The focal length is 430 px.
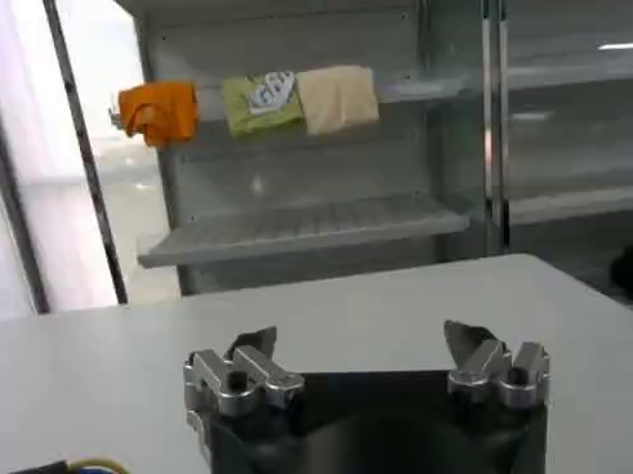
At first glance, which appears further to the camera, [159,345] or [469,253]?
[469,253]

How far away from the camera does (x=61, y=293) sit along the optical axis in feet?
6.121

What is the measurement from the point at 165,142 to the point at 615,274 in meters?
1.535

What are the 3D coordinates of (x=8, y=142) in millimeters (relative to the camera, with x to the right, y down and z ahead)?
(-1176, -362, 1736)

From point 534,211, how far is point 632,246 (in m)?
0.570

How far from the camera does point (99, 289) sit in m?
1.854

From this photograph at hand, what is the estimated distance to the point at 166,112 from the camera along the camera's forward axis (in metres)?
1.090

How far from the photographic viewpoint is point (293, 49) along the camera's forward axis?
144.7 centimetres

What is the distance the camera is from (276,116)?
3.567 feet

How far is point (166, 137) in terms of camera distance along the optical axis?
1107mm

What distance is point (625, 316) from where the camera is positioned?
41.0 cm

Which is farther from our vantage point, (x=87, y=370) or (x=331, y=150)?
(x=331, y=150)

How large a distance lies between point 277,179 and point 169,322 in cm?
100.5

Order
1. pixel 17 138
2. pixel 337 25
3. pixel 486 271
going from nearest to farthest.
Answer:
pixel 486 271 < pixel 337 25 < pixel 17 138

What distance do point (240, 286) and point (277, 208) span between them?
314 mm

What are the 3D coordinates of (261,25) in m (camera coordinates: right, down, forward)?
(-0.179, -0.695, 1.429)

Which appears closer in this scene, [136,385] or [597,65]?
[136,385]

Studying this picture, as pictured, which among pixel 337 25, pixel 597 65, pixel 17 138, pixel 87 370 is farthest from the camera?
pixel 17 138

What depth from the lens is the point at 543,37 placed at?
1.396 metres

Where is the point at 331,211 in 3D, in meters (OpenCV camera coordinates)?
(0.054, -0.082, 1.412)

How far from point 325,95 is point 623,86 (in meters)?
1.121

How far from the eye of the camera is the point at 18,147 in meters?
1.740

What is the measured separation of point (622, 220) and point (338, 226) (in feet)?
3.608
